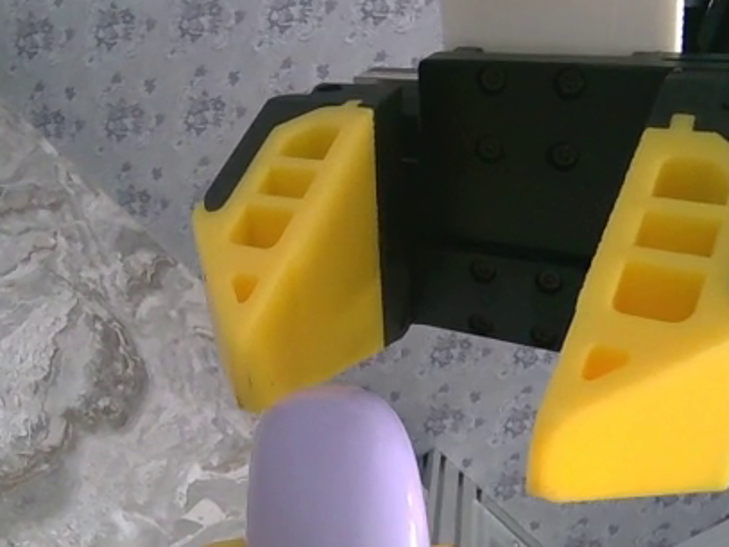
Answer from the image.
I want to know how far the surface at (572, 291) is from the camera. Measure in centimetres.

16.4 cm.

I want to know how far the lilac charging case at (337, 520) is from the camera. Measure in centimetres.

6.8 cm.

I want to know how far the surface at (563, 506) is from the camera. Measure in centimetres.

79.7 cm.

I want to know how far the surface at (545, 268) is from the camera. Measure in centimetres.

16.5 cm.

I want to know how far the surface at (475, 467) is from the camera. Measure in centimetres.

79.6 cm.

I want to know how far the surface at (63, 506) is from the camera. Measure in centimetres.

40.0 cm.

